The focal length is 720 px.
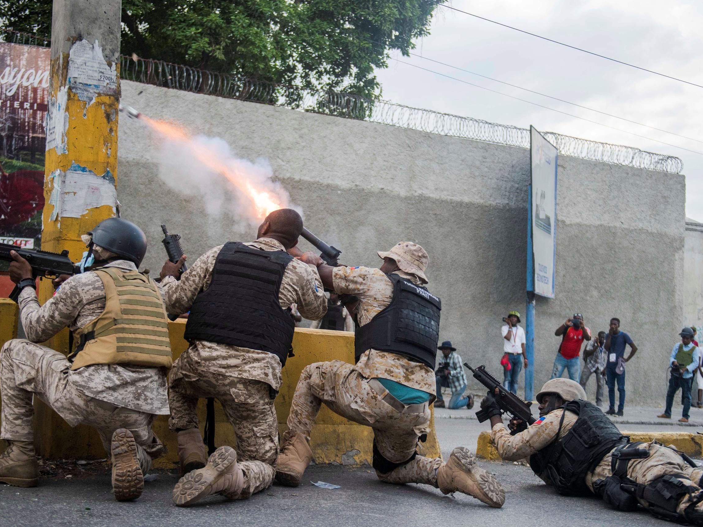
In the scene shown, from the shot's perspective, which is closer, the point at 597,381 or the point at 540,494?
the point at 540,494

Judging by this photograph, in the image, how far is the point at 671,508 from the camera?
12.9ft

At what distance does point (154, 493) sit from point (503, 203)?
12.2 m

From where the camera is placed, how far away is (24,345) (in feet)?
12.7

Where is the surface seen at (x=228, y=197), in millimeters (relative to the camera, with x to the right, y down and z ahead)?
(-2067, -1110, 12231)

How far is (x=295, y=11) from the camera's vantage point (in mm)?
15353

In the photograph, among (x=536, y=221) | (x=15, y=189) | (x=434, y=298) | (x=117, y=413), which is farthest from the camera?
(x=536, y=221)

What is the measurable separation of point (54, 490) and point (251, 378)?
3.76 feet

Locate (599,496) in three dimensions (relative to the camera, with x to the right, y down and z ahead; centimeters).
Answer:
(162, 152, 463)

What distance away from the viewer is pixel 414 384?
13.9 ft

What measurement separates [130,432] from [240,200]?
907 centimetres

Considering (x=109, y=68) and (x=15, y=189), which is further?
(x=15, y=189)

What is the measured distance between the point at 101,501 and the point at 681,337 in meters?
11.0

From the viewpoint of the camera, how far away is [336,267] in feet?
15.2

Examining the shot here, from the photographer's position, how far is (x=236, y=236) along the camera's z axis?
40.3 ft

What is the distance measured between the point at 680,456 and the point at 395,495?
170 centimetres

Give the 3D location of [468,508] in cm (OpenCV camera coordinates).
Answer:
(68, 142, 416)

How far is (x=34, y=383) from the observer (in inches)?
150

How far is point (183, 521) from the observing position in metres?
3.29

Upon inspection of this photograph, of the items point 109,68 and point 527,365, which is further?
point 527,365

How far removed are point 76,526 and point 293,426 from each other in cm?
160

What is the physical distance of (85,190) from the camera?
480cm

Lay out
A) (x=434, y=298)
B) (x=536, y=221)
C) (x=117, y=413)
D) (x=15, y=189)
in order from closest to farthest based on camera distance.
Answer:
1. (x=117, y=413)
2. (x=434, y=298)
3. (x=15, y=189)
4. (x=536, y=221)
